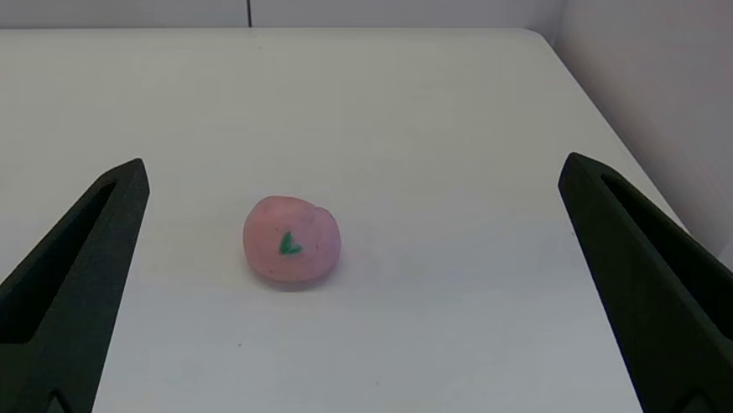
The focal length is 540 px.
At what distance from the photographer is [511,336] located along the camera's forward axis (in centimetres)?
32.6

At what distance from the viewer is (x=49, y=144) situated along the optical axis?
446mm

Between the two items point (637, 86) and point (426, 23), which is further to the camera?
point (426, 23)

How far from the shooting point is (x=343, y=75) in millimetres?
555

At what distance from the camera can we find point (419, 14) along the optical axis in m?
0.636

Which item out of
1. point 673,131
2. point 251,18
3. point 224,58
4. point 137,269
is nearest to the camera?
point 137,269

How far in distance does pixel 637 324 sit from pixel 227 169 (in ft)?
1.220

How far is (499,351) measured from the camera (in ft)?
1.041

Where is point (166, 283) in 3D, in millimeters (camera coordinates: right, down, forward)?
(-130, 50, 340)

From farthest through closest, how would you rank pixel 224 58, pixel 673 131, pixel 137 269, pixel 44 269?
pixel 224 58, pixel 673 131, pixel 137 269, pixel 44 269

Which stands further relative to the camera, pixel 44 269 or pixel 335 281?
pixel 335 281

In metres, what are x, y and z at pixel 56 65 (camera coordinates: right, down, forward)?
(-0.340, -0.155, 0.555)

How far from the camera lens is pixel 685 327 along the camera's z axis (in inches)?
3.41

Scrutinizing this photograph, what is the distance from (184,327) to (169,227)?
3.58 inches

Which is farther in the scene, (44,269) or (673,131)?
(673,131)

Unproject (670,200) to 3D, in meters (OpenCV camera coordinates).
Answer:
(0.241, -0.006, 0.464)

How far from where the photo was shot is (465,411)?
289 millimetres

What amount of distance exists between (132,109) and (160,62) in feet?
0.313

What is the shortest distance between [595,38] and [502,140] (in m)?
0.197

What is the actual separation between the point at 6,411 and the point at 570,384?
29.5 centimetres

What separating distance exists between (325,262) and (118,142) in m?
0.246

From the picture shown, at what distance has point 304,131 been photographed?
1.563ft

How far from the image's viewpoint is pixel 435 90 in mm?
537
